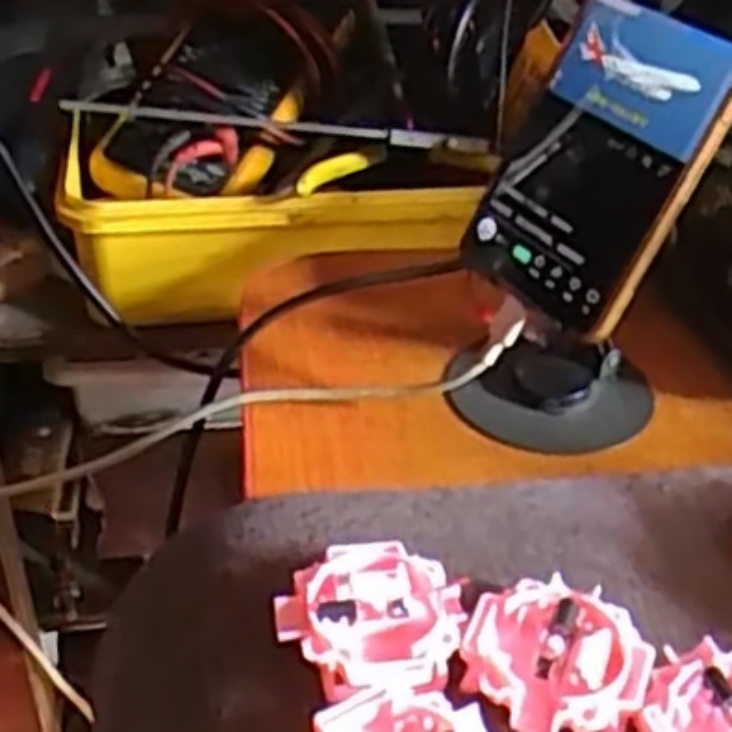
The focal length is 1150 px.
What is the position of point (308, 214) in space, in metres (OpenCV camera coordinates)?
(-0.029, -0.077, 0.574)

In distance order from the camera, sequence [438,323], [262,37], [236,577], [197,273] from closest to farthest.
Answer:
[236,577] → [438,323] → [197,273] → [262,37]

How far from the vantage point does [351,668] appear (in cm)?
33.0

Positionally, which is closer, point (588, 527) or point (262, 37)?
point (588, 527)

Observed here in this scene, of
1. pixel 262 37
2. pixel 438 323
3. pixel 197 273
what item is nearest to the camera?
pixel 438 323

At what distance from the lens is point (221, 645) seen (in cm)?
35.5

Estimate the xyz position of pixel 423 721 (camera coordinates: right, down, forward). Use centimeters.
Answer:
(1.5, 9.6, 31.4)

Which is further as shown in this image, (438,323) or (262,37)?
(262,37)

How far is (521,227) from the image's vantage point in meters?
0.429

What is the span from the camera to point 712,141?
0.380 meters

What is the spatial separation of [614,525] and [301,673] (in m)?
0.127

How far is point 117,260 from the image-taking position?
1.880 feet

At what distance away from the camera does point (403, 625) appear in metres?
0.346

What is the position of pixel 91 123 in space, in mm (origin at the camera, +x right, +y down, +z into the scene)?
(-155, -137, 641)

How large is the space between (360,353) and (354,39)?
26.0 centimetres

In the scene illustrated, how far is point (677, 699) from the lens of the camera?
1.071ft

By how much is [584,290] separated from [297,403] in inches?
4.88

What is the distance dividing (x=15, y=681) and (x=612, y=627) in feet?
1.595

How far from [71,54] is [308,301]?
0.341 metres

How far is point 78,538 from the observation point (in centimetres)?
81.1

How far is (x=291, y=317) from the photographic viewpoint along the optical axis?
1.632 feet

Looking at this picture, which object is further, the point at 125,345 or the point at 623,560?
the point at 125,345

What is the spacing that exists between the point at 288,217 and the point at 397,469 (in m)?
0.183
